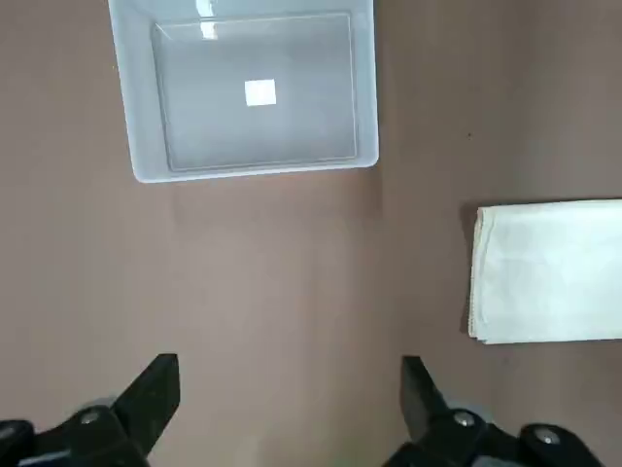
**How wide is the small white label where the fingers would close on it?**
44 millimeters

